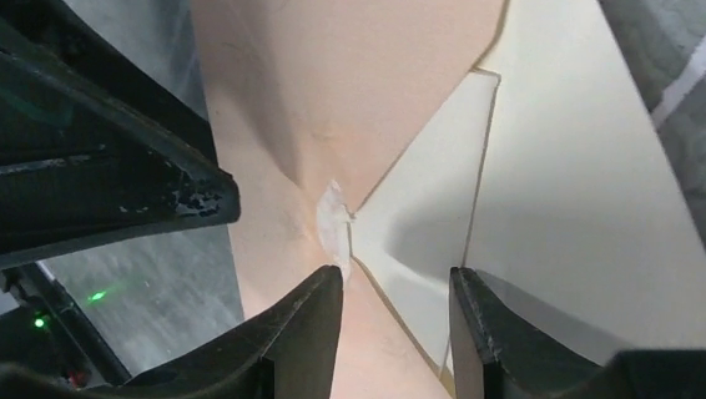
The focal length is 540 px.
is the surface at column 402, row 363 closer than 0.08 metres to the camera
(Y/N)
N

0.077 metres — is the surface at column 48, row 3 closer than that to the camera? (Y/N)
N

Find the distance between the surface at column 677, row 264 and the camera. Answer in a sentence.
The depth of the surface at column 677, row 264 is 0.107 metres.

